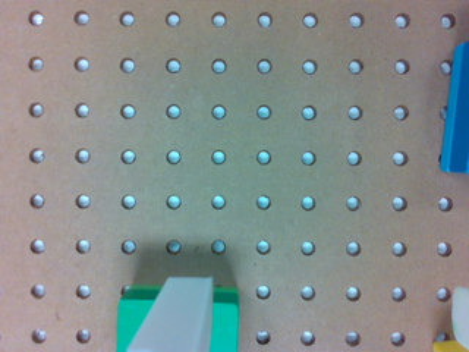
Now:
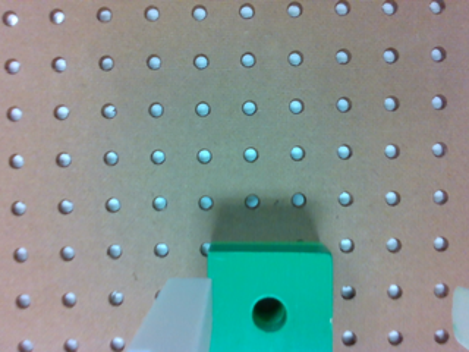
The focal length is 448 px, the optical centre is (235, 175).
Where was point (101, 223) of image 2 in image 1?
[26, 264]
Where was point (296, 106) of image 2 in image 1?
[219, 156]
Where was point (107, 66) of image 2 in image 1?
[37, 113]
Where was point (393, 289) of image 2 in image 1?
[307, 336]
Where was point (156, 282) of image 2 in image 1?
[77, 322]
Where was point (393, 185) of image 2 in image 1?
[308, 236]
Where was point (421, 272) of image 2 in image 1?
[333, 320]
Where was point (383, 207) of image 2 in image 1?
[298, 256]
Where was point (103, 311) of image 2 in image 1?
[26, 347]
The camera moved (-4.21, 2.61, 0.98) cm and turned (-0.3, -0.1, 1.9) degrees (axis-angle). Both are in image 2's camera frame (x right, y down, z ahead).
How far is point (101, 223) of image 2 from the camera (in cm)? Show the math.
Match in image 1: (26, 264)
Lens distortion: small
Corrected for the turn = (26, 264) rotated by (0.3, 0.1, -1.9) degrees = (30, 268)
Shift in x = 30 - 101 = -71 px
Pixels from centre = 30 - 235 = -205 px
Depth = (focal length * move right - pixels from centre * move ahead) / shift = (448 * (-4.21) - (-205) * 0.98) / (-71) = (-1886.08 - (-200.9)) / (-71) = -1685.18 / (-71) = 23.7 cm
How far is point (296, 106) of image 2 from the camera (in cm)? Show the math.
Match in image 1: (219, 156)
Lens distortion: small
Corrected for the turn = (219, 156) rotated by (0.3, 0.1, -1.9) degrees = (219, 154)
Shift in x = 219 - 296 = -77 px
Pixels from centre = 219 - 235 = -16 px
Depth = (focal length * move right - pixels from centre * move ahead) / shift = (448 * (-4.21) - (-16) * 0.98) / (-77) = (-1886.08 - (-15.68)) / (-77) = -1870.4 / (-77) = 24.3 cm
